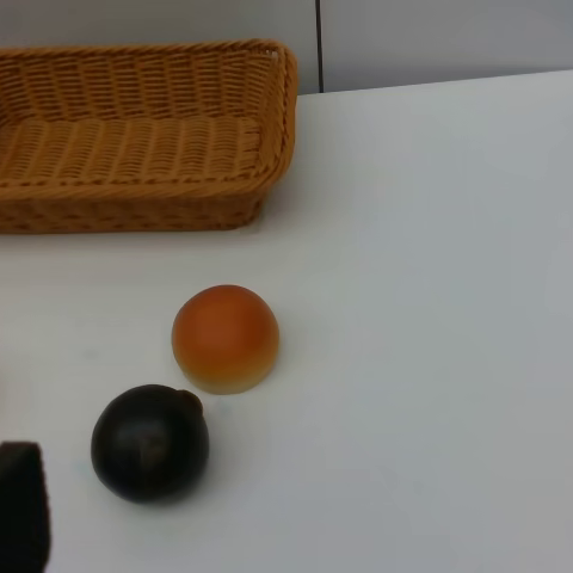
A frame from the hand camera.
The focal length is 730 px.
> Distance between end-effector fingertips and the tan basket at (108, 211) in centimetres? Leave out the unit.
43.7
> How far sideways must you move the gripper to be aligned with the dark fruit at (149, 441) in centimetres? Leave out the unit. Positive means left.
7.2
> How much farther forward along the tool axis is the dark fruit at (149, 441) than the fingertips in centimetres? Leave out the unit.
21.5
